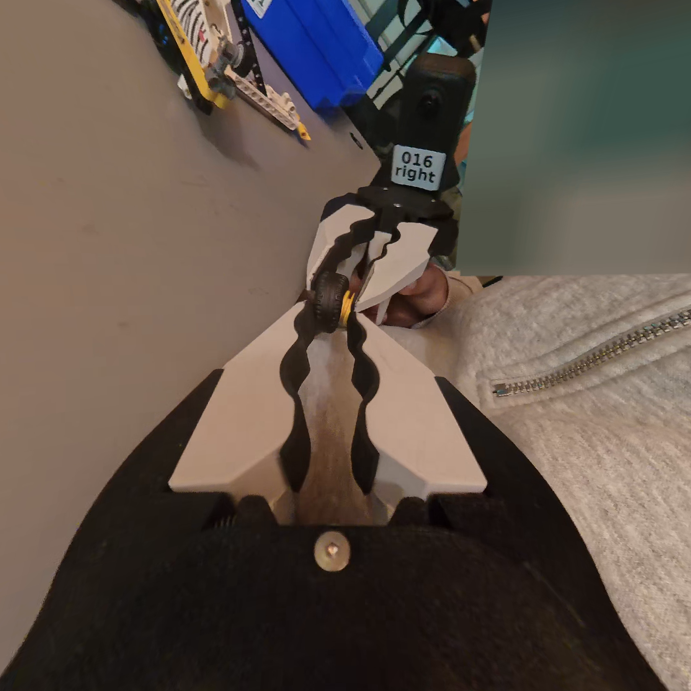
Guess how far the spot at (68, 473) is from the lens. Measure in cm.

~8.7cm

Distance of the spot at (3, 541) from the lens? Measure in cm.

~7.4cm

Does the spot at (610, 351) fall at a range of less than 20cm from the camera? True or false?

true

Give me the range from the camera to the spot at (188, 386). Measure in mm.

~125mm

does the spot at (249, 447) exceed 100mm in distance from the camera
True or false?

false

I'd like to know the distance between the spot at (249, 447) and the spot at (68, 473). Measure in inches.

~2.4in

